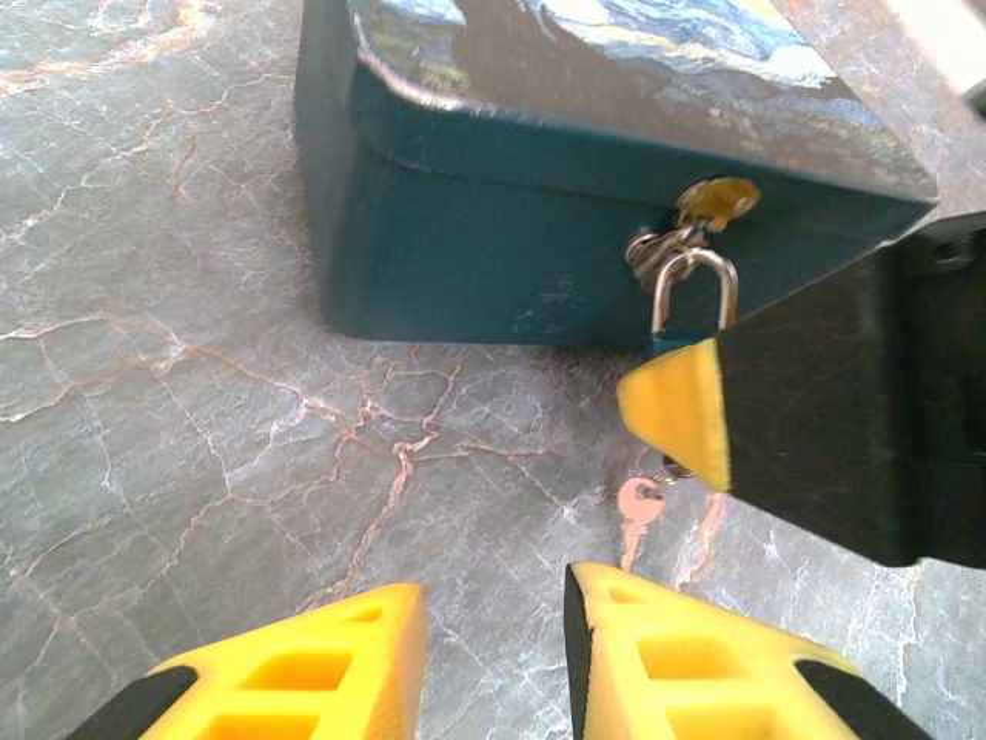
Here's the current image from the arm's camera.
am i left of the key at pixel (635, 501)
Answer yes or no.
yes

How far should I advance the hand so its fingertips are level with the key at pixel (635, 501)? Report lengths in centimetres.
8.8 centimetres

